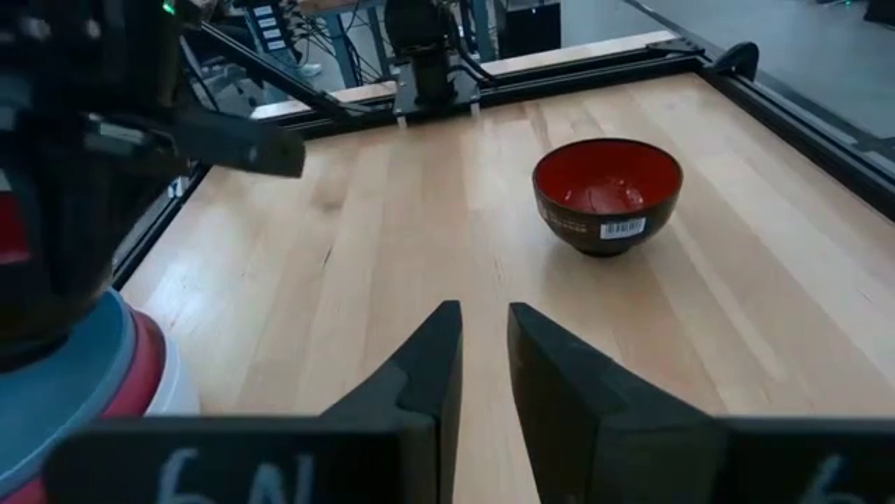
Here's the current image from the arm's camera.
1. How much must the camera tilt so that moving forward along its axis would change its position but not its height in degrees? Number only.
39
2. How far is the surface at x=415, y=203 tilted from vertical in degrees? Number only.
90
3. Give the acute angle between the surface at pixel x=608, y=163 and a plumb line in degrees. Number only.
34
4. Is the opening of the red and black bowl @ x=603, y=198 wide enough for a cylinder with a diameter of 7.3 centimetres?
Yes
